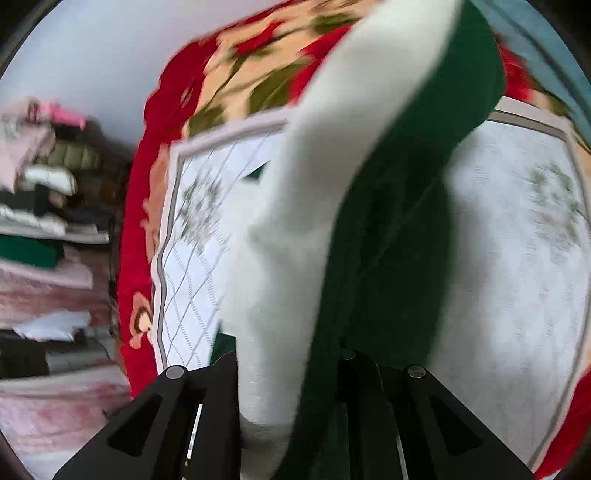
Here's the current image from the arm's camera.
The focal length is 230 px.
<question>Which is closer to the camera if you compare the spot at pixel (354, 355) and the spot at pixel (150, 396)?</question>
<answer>the spot at pixel (150, 396)</answer>
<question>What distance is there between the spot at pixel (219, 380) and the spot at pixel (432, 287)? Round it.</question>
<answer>16 centimetres</answer>
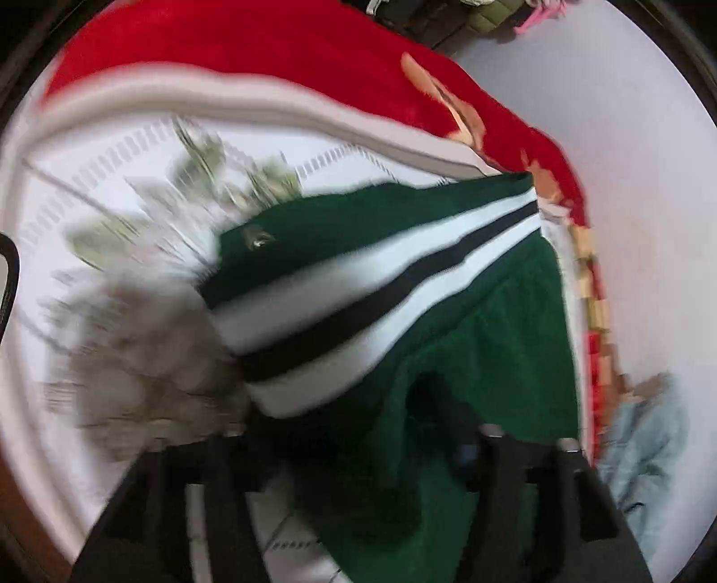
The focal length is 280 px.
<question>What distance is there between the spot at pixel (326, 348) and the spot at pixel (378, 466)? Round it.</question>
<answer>4 centimetres</answer>
